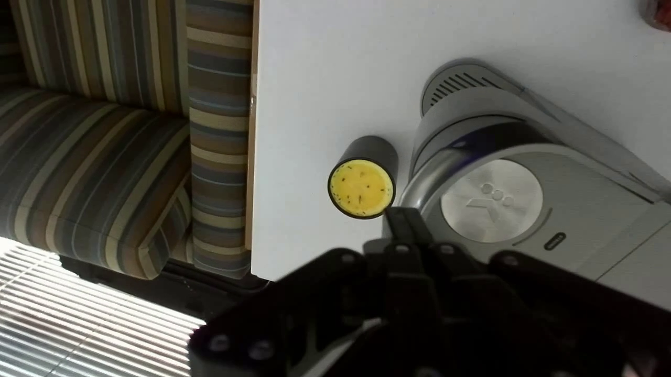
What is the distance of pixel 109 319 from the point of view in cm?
117.6

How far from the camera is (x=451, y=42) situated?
1.635 ft

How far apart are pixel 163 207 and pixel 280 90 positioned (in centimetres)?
34.3

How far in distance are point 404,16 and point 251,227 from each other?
1.426 feet

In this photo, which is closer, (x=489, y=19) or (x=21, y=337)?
(x=489, y=19)

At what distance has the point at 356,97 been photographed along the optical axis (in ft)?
1.828

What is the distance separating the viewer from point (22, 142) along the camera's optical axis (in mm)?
818

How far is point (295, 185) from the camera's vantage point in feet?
2.114

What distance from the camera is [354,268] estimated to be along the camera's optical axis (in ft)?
0.380

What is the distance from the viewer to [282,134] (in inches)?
24.03

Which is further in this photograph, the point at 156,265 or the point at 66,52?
the point at 66,52

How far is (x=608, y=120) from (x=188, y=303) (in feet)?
3.622

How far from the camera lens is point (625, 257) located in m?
0.253

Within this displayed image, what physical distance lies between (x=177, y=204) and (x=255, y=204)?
0.190 metres

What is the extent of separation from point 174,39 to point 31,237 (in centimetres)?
49.5

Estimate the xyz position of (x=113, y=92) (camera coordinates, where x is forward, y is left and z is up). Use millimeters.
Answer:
(939, 542, 238)

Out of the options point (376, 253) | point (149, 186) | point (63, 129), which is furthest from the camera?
point (63, 129)

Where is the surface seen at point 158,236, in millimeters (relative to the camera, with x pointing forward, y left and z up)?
(714, 329, -85)

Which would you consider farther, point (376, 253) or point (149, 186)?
point (149, 186)

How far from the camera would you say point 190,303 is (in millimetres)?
1141

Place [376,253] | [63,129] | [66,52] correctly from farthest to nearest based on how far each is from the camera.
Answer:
[66,52] → [63,129] → [376,253]

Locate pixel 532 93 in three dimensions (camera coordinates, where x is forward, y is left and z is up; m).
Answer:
(0.497, -0.254, 0.125)

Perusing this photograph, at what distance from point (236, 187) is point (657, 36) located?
65.6 cm
